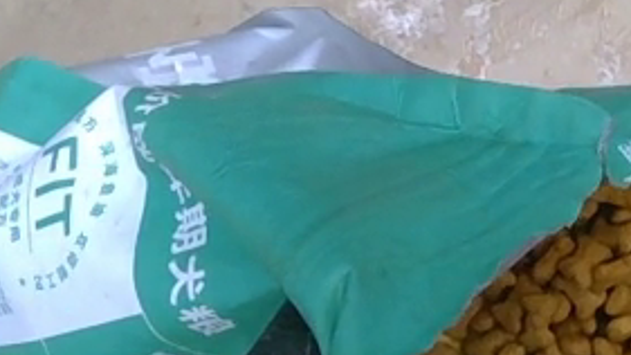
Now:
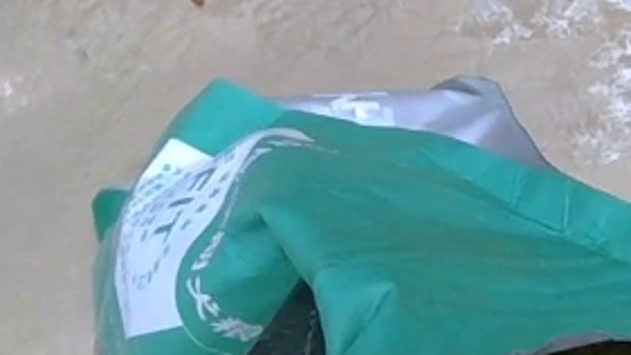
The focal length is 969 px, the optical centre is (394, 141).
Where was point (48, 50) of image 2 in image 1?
out of view
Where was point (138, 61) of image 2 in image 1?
out of view
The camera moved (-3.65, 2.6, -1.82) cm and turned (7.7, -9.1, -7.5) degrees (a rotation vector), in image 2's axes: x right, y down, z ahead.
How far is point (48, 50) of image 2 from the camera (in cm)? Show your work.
Same point in image 1: out of view, so can't triangulate
Estimated depth ≈ 50.2 cm
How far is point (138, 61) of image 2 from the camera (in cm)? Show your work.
Same point in image 1: out of view, so can't triangulate
Estimated depth ≈ 49.8 cm
